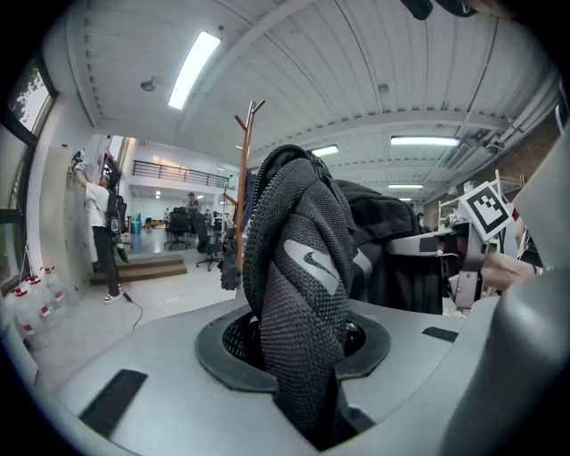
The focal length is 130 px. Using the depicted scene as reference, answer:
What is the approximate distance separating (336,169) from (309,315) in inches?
185.04

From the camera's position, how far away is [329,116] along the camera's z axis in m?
1.85

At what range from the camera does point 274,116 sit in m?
1.96

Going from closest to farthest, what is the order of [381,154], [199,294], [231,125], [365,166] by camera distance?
[199,294], [231,125], [381,154], [365,166]

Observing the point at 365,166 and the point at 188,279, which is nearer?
the point at 188,279

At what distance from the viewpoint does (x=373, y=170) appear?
3.60 meters

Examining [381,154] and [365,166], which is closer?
[381,154]

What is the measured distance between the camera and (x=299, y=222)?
0.223ft

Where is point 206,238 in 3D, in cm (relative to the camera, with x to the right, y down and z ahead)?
(-164.3, 22.3, 246.4)

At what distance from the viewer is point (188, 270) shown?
2.21 metres

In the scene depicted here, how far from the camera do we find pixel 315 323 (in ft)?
0.17

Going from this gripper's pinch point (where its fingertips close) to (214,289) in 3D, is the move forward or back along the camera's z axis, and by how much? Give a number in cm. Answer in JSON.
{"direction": "forward", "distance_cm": 166.0}

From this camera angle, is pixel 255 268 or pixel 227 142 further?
pixel 227 142

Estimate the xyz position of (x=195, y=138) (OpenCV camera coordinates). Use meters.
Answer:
(-2.111, -2.028, 2.394)

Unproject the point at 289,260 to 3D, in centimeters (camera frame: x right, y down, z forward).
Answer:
(0.1, 1.6, 6.2)

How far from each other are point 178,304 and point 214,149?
11.580 feet

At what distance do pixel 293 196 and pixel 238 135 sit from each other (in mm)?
3365

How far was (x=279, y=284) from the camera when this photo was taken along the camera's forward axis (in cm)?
5.9

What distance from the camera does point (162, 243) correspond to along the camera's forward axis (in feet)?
8.89

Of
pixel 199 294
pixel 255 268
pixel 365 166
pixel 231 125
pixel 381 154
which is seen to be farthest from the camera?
pixel 365 166

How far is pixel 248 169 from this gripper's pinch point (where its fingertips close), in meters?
0.61

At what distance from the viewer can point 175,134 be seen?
1967mm

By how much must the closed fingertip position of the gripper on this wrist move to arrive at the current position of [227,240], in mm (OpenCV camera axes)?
(-272, 7, 449)

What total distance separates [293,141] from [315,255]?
3160 millimetres

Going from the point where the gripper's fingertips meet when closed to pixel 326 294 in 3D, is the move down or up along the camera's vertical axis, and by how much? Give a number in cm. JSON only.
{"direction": "up", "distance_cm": 2.3}

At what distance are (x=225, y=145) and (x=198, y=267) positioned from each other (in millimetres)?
2935

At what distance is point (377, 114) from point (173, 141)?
4093mm
